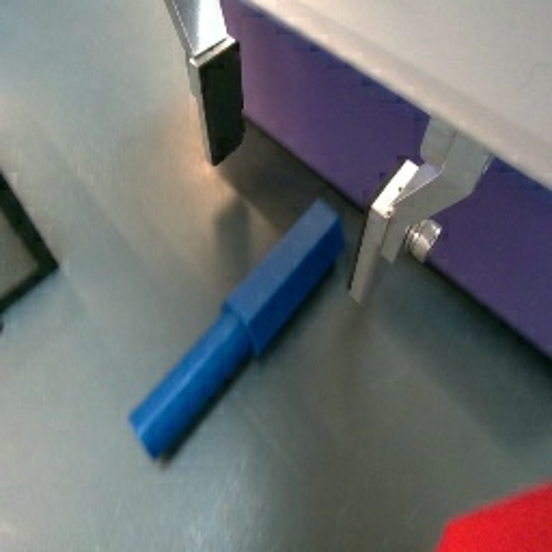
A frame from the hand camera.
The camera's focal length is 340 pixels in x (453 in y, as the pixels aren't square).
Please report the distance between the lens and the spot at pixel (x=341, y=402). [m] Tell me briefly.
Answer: It's about 0.129m away.
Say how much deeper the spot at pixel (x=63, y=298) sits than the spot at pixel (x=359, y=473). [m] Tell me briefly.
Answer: The spot at pixel (x=63, y=298) is 0.031m farther back.
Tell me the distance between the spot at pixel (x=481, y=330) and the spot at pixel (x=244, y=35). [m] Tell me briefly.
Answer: It comes to 0.154m.
